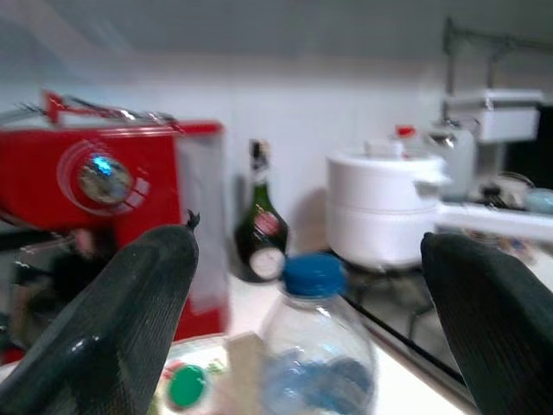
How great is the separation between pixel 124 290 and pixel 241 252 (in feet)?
1.75

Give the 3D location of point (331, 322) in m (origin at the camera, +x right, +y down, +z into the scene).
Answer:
(0.026, 0.054, 0.169)

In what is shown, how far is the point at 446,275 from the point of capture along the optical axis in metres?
0.09

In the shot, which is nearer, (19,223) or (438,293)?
(438,293)

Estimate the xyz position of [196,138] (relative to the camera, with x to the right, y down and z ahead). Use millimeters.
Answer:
(-89, -78, 387)

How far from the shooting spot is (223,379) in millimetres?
377

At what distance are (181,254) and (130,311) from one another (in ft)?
0.08

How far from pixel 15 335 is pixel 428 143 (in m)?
0.76

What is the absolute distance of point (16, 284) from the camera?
36.8 cm

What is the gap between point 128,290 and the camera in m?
0.06

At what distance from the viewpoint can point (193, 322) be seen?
42.5 cm

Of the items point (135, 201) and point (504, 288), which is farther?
point (135, 201)

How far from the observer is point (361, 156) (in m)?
0.59

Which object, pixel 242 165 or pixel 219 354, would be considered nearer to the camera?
pixel 219 354

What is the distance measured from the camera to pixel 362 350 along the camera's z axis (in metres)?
0.18

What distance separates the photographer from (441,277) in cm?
8.9

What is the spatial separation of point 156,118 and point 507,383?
0.40m

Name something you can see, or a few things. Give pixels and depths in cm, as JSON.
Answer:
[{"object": "glossy red appliance", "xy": [111, 191], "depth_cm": 33.8}]
